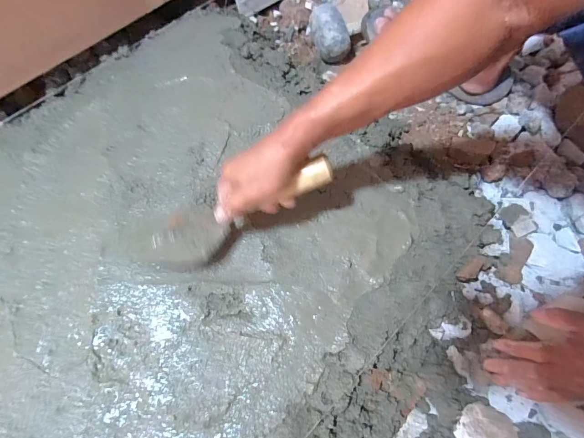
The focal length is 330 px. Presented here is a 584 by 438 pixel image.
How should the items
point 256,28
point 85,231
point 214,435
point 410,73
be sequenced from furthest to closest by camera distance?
1. point 256,28
2. point 85,231
3. point 214,435
4. point 410,73

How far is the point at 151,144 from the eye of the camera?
48.8 cm

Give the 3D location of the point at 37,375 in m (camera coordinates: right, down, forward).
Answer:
(-0.284, 0.175, 0.367)

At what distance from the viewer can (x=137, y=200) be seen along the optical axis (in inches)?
17.78

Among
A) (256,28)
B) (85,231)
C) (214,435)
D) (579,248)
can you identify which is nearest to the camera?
(214,435)

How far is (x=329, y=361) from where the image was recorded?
0.377 m

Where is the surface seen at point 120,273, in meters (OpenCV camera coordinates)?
(-0.214, 0.068, 0.410)

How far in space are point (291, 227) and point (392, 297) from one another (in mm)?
155

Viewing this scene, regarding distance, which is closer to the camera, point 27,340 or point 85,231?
point 27,340

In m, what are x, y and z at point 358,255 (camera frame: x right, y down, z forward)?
(0.085, 0.046, 0.421)

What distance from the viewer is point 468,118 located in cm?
56.7

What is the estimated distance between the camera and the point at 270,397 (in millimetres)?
362

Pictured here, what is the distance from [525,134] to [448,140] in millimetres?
138

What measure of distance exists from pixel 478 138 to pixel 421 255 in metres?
0.266

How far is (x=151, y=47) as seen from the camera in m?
0.555

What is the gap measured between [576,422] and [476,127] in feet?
1.433

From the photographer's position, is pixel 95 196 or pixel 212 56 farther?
pixel 212 56

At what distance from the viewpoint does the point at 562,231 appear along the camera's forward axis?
0.513m

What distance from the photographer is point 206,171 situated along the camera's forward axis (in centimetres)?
47.1

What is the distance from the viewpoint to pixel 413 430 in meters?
0.396

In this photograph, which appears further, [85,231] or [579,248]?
[579,248]

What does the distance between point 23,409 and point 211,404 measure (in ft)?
0.661

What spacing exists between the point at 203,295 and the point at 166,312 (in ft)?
0.153
